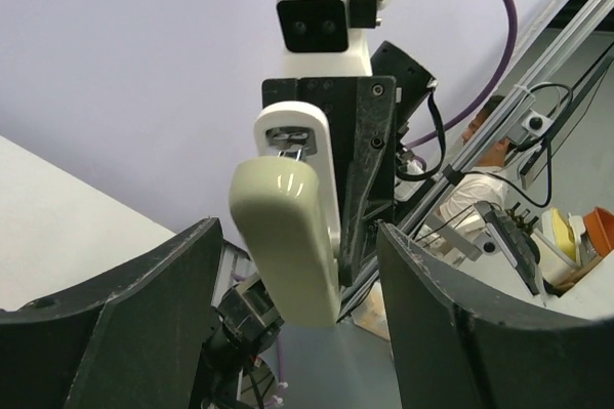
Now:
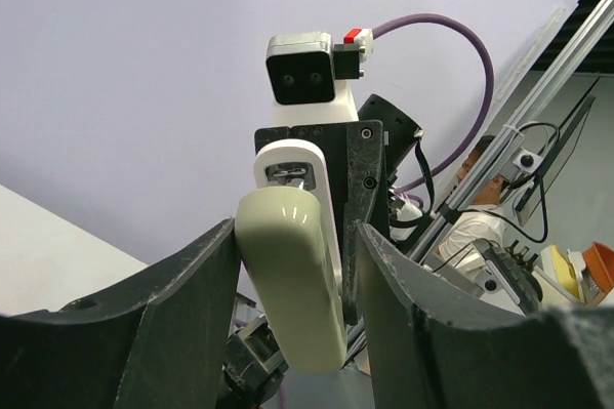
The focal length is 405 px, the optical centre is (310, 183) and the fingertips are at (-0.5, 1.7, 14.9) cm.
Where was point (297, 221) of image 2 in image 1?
[291, 195]
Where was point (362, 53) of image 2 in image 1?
[380, 1]
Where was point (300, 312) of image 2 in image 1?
[291, 279]
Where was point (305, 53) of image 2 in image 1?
out of view
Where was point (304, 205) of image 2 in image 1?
[301, 178]
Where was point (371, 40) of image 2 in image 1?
out of view
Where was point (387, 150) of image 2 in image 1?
[399, 106]
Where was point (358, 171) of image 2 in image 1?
[366, 130]
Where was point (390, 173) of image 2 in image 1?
[400, 126]
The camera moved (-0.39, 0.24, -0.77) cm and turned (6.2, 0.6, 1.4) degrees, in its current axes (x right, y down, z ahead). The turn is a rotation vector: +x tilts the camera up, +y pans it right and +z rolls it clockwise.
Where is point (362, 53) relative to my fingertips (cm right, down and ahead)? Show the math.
Match in image 1: (380, 1)
Lens distortion: small
Without the rotation = (380, 1) rotated by (-6.2, -0.6, -1.4) degrees = (369, 50)
Parallax in x = 369 - 362 = 7 px, too small to triangulate
Depth by eye: about 26.5 cm
Right of the camera = (x - centre x) * depth / focal length = (362 - 310) * 26.5 / 405 = 3.4 cm
Down from the camera = (y - centre y) * depth / focal length = (53 - 183) * 26.5 / 405 = -8.5 cm
From the fingertips = (right, down, depth) - fingertips = (3.4, -8.5, 26.5) - (-0.5, 1.7, 14.9) = (3.9, -10.2, 11.6) cm
Between the fingers? no
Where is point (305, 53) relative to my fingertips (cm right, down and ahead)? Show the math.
Match in image 1: out of view, so can't triangulate
Depth by eye: about 24.7 cm
Right of the camera = (x - centre x) * depth / focal length = (305 - 310) * 24.7 / 405 = -0.3 cm
Down from the camera = (y - centre y) * depth / focal length = (53 - 183) * 24.7 / 405 = -7.9 cm
From the fingertips = (right, down, depth) - fingertips = (-0.3, -7.9, 24.7) - (-0.5, 1.7, 14.9) = (0.2, -9.6, 9.8) cm
Between the fingers? no
